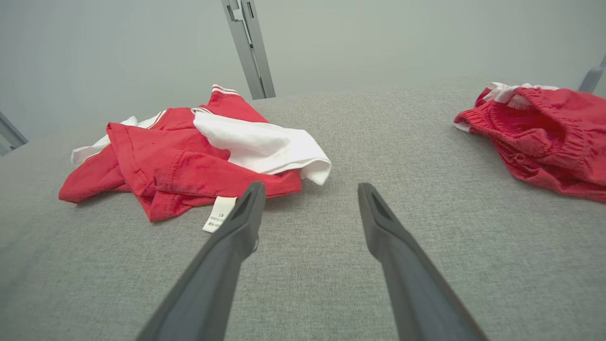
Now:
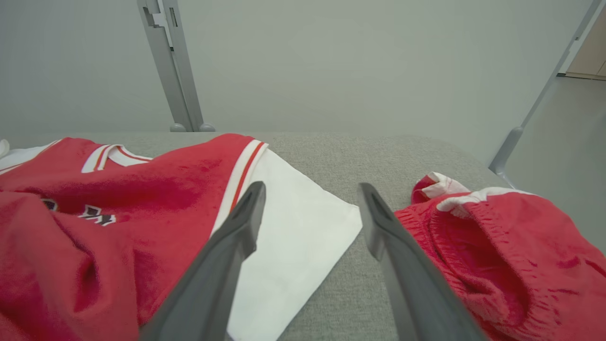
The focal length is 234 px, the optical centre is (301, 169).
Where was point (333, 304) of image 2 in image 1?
[418, 167]
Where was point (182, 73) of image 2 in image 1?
[257, 57]
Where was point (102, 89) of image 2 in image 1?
[198, 80]
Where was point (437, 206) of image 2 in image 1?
[495, 99]
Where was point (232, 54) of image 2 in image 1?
[298, 33]
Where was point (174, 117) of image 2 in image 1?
[252, 95]
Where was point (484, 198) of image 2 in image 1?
[534, 87]
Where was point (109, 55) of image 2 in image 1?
[202, 51]
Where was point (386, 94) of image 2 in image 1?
[444, 48]
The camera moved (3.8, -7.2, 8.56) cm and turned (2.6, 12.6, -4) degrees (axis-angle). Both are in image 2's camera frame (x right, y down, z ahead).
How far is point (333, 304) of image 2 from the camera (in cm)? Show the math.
Match in image 1: (418, 167)
Lens distortion: small
Corrected for the turn = (418, 167) rotated by (-2.6, -12.6, 4) degrees = (359, 183)
Disparity in y = 183 - 304 = -121 px
Pixels from centre = 183 - 169 = 14 px
Depth = (focal length · move down - pixels from centre · move ahead) / disparity = (234 · (-7.2) - 14 · 8.56) / (-121) = (-1684.8 - 119.84) / (-121) = -1804.64 / (-121) = 14.9 cm
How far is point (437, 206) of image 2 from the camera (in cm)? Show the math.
Match in image 1: (495, 99)
Lens distortion: too large to triangulate
Depth ≈ 16.8 cm
